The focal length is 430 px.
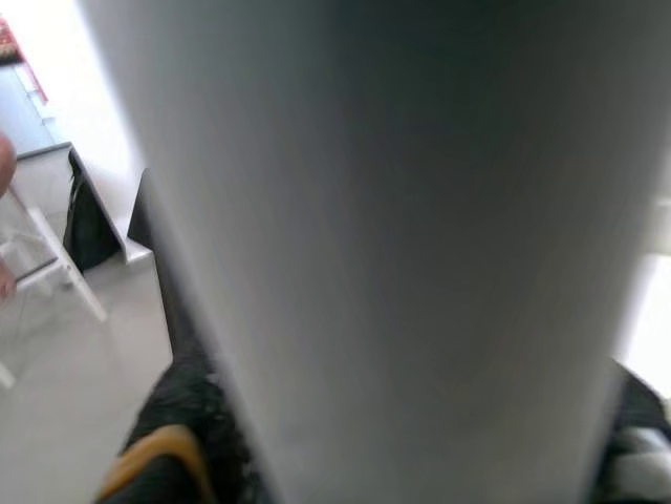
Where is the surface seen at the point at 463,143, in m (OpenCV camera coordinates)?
(0.013, -0.011, 0.043)

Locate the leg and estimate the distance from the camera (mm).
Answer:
[387, 240], 47 mm

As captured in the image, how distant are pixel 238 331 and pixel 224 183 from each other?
2.1 cm

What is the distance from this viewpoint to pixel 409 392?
0.187ft

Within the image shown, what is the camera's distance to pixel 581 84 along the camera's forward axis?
4.2 centimetres

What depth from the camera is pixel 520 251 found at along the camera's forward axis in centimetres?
4.8

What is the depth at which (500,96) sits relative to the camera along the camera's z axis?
0.041 metres

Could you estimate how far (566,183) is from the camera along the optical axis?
0.149 feet

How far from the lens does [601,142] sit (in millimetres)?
44

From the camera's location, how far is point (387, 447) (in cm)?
6.2

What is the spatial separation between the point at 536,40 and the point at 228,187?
3.5 centimetres

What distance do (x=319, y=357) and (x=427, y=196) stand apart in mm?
25

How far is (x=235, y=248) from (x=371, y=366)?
23mm

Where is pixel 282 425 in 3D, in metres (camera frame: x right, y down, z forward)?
(-0.008, 0.026, 0.063)

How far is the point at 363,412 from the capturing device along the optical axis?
5.9 cm
